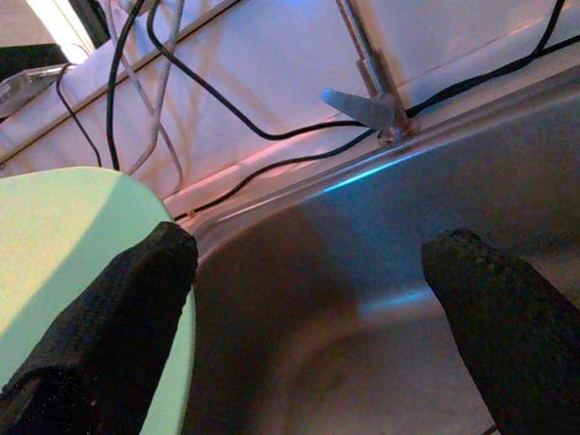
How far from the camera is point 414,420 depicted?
1.038 feet

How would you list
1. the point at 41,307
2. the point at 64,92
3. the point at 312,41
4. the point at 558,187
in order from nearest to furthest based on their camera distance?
the point at 41,307 < the point at 558,187 < the point at 312,41 < the point at 64,92

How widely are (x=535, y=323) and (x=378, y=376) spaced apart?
0.340 m

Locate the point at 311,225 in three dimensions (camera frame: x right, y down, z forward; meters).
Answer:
(0.022, 0.014, 0.394)

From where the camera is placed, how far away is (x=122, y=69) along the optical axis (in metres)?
0.411

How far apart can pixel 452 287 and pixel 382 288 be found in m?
0.340

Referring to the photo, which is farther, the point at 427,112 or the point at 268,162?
the point at 268,162

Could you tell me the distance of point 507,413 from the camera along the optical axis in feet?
0.223

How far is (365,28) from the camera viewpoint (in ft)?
1.104

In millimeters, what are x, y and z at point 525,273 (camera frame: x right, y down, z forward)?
(48, 12, 74)

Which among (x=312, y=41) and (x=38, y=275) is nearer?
(x=38, y=275)

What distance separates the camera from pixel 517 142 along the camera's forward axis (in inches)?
12.42

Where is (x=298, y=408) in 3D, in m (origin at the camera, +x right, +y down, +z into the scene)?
(0.008, 0.206, 0.380)

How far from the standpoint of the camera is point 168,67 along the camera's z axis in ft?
1.267

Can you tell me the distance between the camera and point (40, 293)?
0.163 metres

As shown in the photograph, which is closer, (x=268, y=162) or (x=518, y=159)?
(x=518, y=159)

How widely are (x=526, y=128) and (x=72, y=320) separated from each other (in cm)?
35.5

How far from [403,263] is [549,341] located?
0.346 m

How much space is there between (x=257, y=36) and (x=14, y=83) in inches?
12.72

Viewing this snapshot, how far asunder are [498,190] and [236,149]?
0.309 meters

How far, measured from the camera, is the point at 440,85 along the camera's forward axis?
398mm

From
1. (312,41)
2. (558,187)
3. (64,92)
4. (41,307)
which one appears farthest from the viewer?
(64,92)

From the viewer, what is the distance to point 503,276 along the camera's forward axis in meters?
0.073
